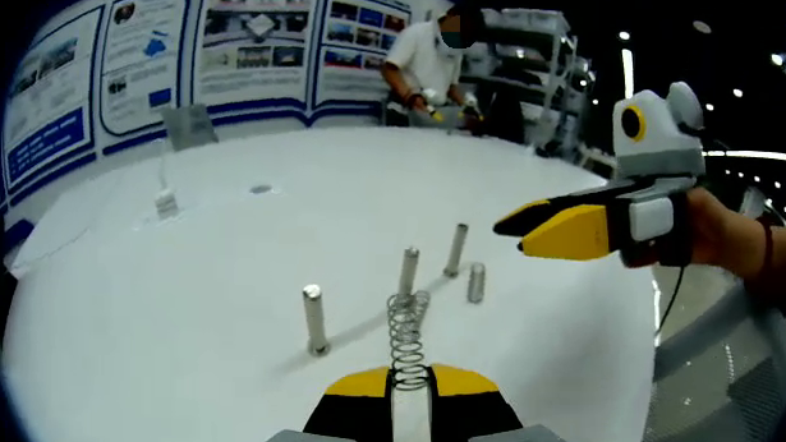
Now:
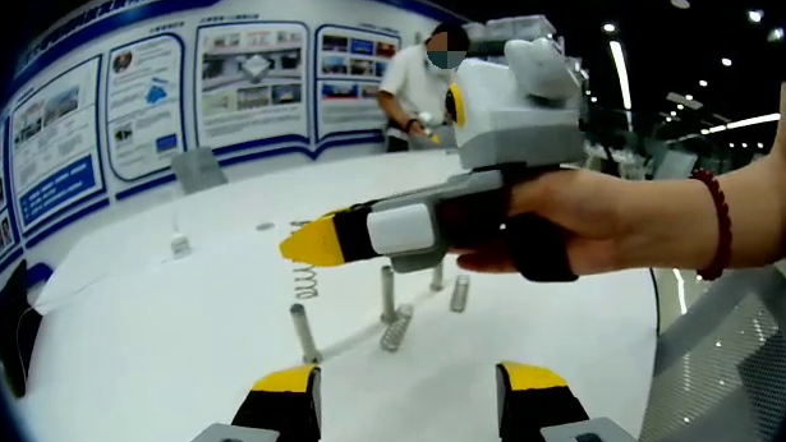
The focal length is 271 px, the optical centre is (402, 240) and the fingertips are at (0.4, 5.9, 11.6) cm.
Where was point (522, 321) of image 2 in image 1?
[537, 318]
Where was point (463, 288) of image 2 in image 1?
[479, 277]
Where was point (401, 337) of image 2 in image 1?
[419, 326]
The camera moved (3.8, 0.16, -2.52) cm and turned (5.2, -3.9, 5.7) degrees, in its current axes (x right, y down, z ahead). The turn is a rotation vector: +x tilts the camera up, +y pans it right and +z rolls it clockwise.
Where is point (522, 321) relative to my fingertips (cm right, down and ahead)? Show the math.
Match in image 1: (537, 318)
Lens distortion: too large to triangulate
Depth by eye ≈ 25.1 cm
Right of the camera ≈ 12.3 cm
Down from the camera ≈ 8.3 cm
Offset = (right, down, depth) - fingertips = (12.3, 8.3, 25.1) - (0.4, 5.9, 11.6) = (11.9, 2.4, 13.5) cm
Between the fingers? no
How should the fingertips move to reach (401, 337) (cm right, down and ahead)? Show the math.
Match in image 1: (419, 326)
Lens distortion: small
Corrected for the turn = (419, 326) rotated by (-5.2, 3.9, -5.7) degrees = (449, 352)
Parallax in x = 449 - 401 = 48 px
Pixels from centre = 449 - 402 = 47 px
Depth = (focal length × move right - pixels from centre × move ahead) / parallax = (271 × 3.8 - 47 × (-2.52)) / 48 = (1029.8 - (-118.44)) / 48 = 1148.24 / 48 = 23.9 cm
Right of the camera ≈ -0.1 cm
Down from the camera ≈ 9.0 cm
Offset = (right, down, depth) - fingertips = (-0.1, 9.0, 23.9) - (0.4, 5.9, 11.6) = (-0.5, 3.1, 12.3) cm
Between the fingers? no
